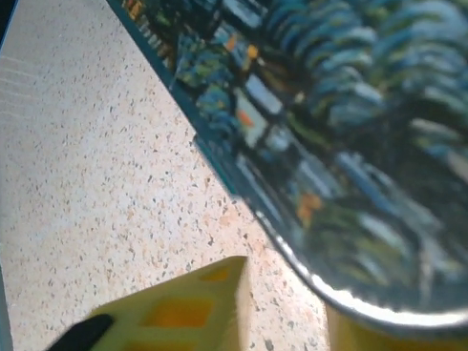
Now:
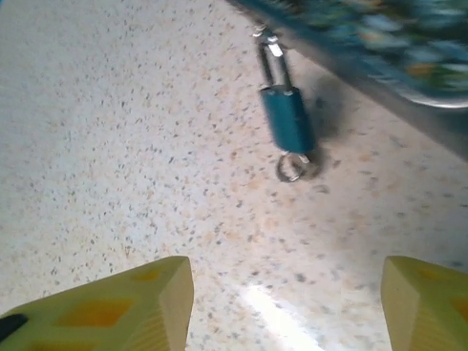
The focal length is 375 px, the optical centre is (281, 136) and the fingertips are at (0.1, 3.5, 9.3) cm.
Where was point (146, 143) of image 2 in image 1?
[129, 156]
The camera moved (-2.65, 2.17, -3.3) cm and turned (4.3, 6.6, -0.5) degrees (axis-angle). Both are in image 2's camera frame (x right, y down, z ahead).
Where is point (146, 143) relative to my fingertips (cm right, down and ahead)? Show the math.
Same point in image 1: (129, 156)
Lens distortion: small
Without the rotation = (129, 156) rotated by (-4.3, -6.6, 0.5) degrees = (74, 185)
Shift in x = 74 - 146 = -72 px
Pixels from centre = 74 - 281 = -207 px
Depth = (focal length * move right - pixels from centre * move ahead) / shift = (375 * (-2.65) - (-207) * (-3.3)) / (-72) = (-993.75 - 683.1) / (-72) = -1676.85 / (-72) = 23.3 cm
Right of the camera = (x - centre x) * depth / focal length = (146 - 281) * 23.3 / 375 = -8.4 cm
Down from the camera = (y - centre y) * depth / focal length = (143 - 136) * 23.3 / 375 = 0.4 cm
Offset = (right, down, depth) - fingertips = (-8.4, 0.4, 23.3) - (0.1, 3.5, 9.3) = (-8.5, -3.1, 14.0) cm
Would closing now pinch that exact spot? no
